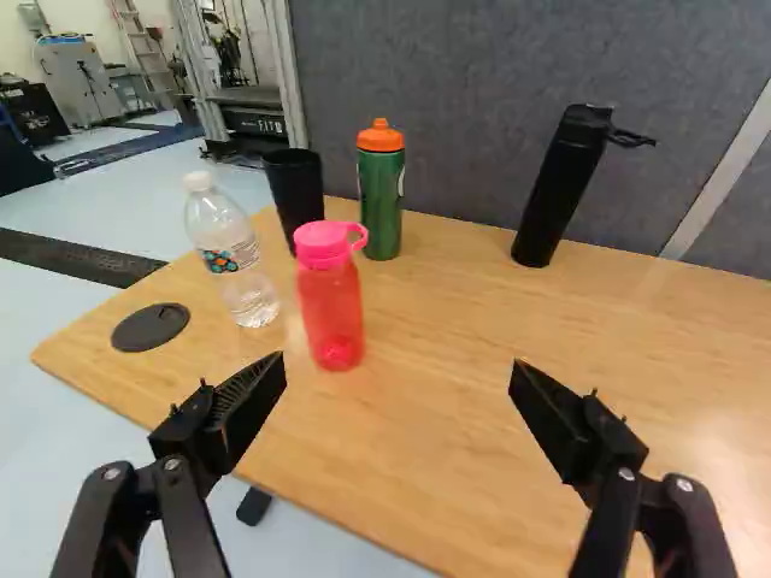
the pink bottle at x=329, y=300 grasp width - 0.06 m.
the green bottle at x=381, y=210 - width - 0.07 m.
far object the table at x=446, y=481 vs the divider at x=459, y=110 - The divider.
